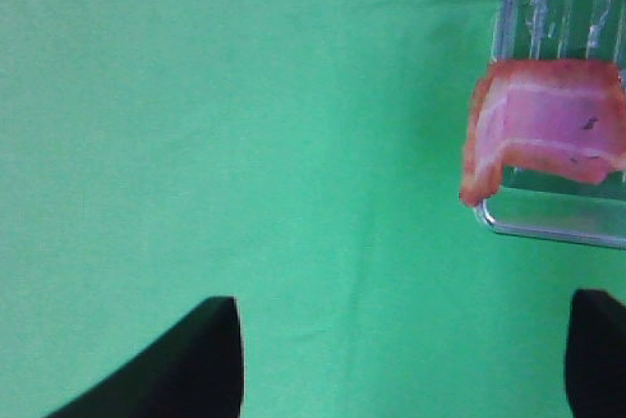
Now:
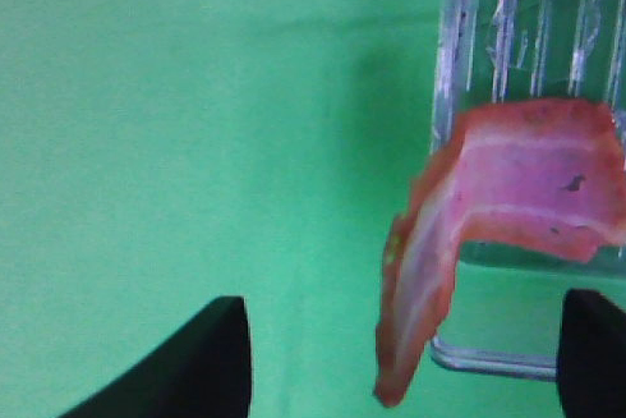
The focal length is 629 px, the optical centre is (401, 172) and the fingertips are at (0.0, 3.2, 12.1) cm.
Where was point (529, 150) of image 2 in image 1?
[556, 97]
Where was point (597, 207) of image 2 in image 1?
[606, 141]
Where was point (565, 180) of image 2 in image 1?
[582, 121]
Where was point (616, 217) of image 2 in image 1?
[620, 149]
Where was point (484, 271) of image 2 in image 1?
[519, 191]
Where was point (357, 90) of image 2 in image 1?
[428, 51]
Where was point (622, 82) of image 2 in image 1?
out of view
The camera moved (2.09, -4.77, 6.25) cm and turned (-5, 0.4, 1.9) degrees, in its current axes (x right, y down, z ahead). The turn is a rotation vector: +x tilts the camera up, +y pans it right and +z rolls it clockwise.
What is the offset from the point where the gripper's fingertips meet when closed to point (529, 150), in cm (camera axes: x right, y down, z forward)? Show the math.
In image 1: (556, 97)
Lens distortion: small
Without the rotation = (556, 97) rotated by (5, -0.4, -1.9) degrees = (550, 36)
Parallax in y = 36 − 150 = -114 px
Pixels from centre = 36 − 172 = -136 px
Depth = (focal length × move down − pixels from centre × move ahead) ÷ parallax = (629 × (-4.77) − (-136) × 6.25) ÷ (-114) = (-3000.33 − (-850)) ÷ (-114) = -2150.33 ÷ (-114) = 18.9 cm
Right of the camera = (x − centre x) × depth ÷ focal length = (529 − 401) × 18.9 ÷ 629 = 3.8 cm
Down from the camera = (y − centre y) × depth ÷ focal length = (150 − 172) × 18.9 ÷ 629 = -0.7 cm
From the fingertips = (right, down, depth) − fingertips = (3.8, -0.7, 18.9) − (0.0, 3.2, 12.1) = (3.8, -3.9, 6.8) cm
Between the fingers? no
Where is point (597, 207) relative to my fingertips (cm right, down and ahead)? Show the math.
In image 1: (606, 141)
Lens distortion: small
Without the rotation = (606, 141) rotated by (5, -0.4, -1.9) degrees = (601, 79)
Parallax in y = 79 − 207 = -128 px
Pixels from centre = 79 − 172 = -93 px
Depth = (focal length × move down − pixels from centre × move ahead) ÷ parallax = (629 × (-4.77) − (-93) × 6.25) ÷ (-128) = (-3000.33 − (-581.25)) ÷ (-128) = -2419.08 ÷ (-128) = 18.9 cm
Right of the camera = (x − centre x) × depth ÷ focal length = (597 − 401) × 18.9 ÷ 629 = 5.9 cm
Down from the camera = (y − centre y) × depth ÷ focal length = (207 − 172) × 18.9 ÷ 629 = 1.1 cm
From the fingertips = (right, down, depth) − fingertips = (5.9, 1.1, 18.9) − (0.0, 3.2, 12.1) = (5.9, -2.1, 6.8) cm
Between the fingers? no
